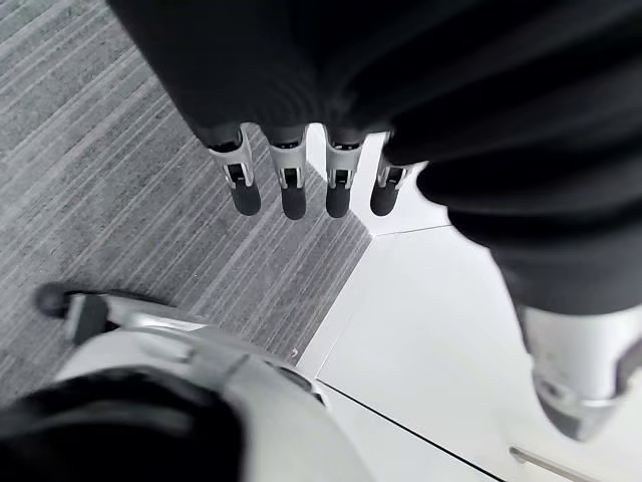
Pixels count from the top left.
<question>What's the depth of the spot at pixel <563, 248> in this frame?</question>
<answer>6.5 centimetres</answer>
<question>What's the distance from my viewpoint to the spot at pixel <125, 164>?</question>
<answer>51.5 centimetres</answer>
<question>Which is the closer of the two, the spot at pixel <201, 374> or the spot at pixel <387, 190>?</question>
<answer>the spot at pixel <387, 190></answer>
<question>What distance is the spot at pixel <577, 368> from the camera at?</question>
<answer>10.3 centimetres</answer>
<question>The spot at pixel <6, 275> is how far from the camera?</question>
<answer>43.1 centimetres</answer>
